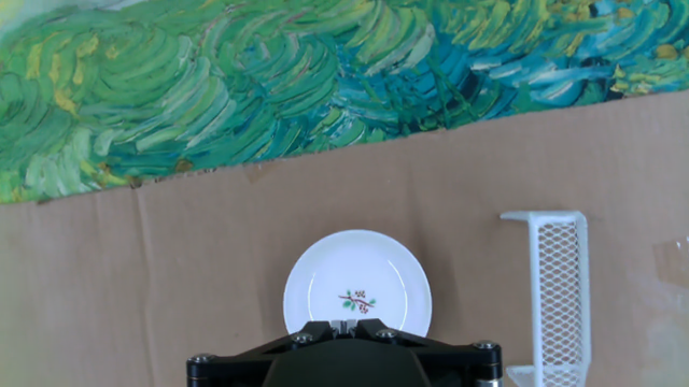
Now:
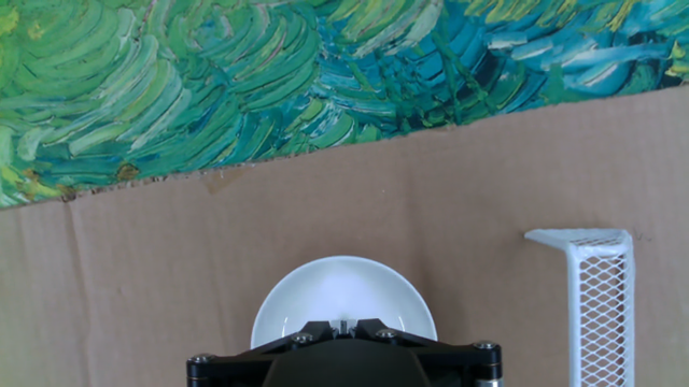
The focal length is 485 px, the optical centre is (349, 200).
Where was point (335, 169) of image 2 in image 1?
[350, 163]
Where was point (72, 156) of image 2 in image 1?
[138, 152]
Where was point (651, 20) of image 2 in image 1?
[598, 48]
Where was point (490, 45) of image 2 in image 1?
[472, 67]
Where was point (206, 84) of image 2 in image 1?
[248, 96]
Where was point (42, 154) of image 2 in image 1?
[113, 150]
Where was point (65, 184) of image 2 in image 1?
[131, 174]
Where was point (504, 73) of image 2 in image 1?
[483, 89]
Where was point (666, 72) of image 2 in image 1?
[611, 88]
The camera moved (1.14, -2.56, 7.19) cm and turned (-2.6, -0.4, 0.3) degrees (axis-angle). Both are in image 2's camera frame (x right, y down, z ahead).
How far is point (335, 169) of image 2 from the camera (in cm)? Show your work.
Same point in image 1: (350, 163)
Lens distortion: small
Corrected for the turn = (350, 163) rotated by (2.6, 0.4, -0.3) degrees = (353, 141)
Disparity in y = 141 - 169 = -28 px
Pixels from centre = 141 - 200 = -59 px
Depth = (focal length * move down - pixels from centre * move ahead) / disparity = (485 * (-2.56) - (-59) * 7.19) / (-28) = (-1241.6 - (-424.21)) / (-28) = -817.39 / (-28) = 29.2 cm
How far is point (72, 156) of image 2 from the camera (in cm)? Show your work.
Same point in image 1: (138, 152)
Lens distortion: small
Corrected for the turn = (138, 152) rotated by (2.6, 0.4, -0.3) degrees = (141, 131)
Disparity in x = 141 - 72 = 69 px
Pixels from centre = 141 - 349 = -208 px
Depth = (focal length * move right - pixels from centre * move ahead) / disparity = (485 * 1.14 - (-208) * 7.19) / 69 = (552.9 - (-1495.52)) / 69 = 2048.42 / 69 = 29.7 cm
